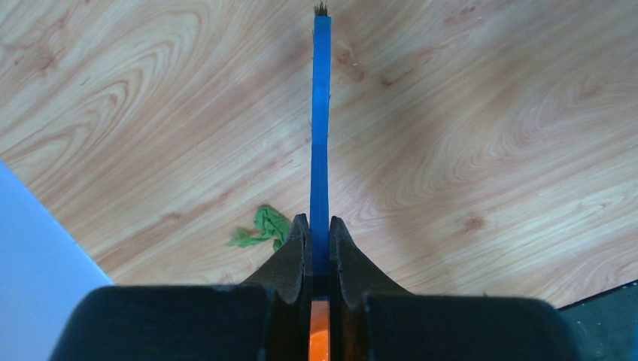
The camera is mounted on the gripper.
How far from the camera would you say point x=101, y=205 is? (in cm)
31.2 cm

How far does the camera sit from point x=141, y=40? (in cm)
25.7 cm

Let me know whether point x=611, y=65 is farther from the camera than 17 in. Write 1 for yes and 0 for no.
0

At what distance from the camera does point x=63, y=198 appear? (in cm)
31.4 cm

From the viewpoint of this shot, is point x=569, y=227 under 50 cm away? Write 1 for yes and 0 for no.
1

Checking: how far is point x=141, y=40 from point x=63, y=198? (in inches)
7.0 in

